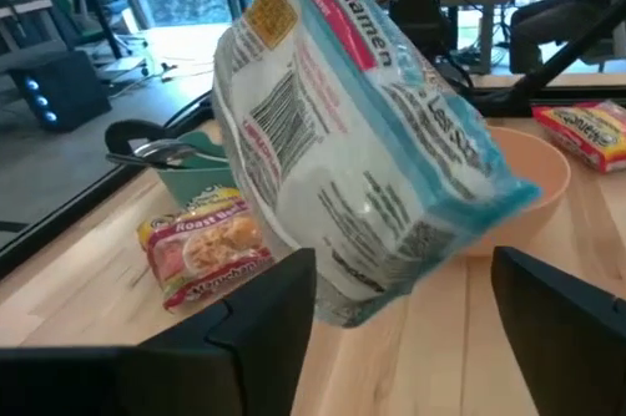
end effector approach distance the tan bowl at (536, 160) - 26 centimeters
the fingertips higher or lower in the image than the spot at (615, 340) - higher
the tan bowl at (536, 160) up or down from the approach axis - down
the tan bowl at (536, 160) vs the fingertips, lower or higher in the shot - higher
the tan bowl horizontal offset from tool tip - 14 centimeters to the right
